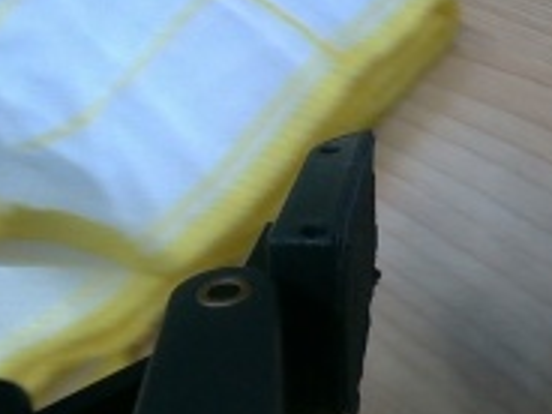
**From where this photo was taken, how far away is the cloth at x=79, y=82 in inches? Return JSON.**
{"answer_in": 6.3}

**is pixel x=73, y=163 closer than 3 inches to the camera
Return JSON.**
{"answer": false}

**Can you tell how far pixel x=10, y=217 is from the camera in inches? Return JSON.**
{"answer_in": 5.0}

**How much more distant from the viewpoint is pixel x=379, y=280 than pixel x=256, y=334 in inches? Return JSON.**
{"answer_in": 2.7}

